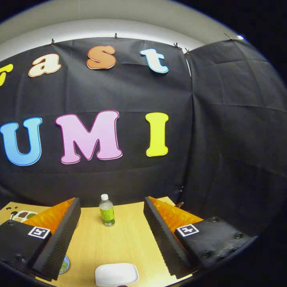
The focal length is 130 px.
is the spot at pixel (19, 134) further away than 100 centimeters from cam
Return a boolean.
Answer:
False
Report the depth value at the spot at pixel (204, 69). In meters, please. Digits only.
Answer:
0.718
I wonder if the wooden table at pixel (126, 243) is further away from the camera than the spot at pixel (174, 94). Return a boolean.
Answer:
False
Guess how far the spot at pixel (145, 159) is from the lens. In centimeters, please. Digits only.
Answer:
77.4
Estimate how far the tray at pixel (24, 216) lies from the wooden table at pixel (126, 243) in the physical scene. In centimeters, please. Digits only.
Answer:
56.1
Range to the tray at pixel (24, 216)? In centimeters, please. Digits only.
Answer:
36.5
